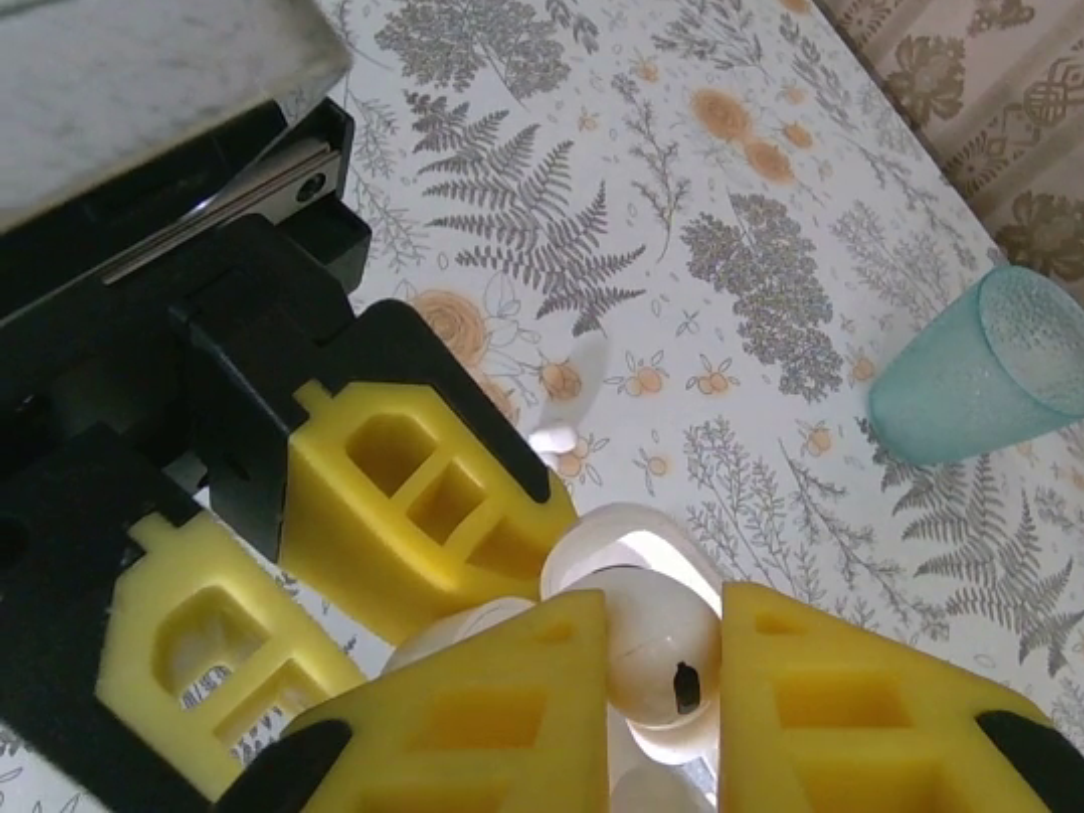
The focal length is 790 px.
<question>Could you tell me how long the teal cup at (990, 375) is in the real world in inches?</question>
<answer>4.3</answer>
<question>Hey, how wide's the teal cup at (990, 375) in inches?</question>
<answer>2.6</answer>
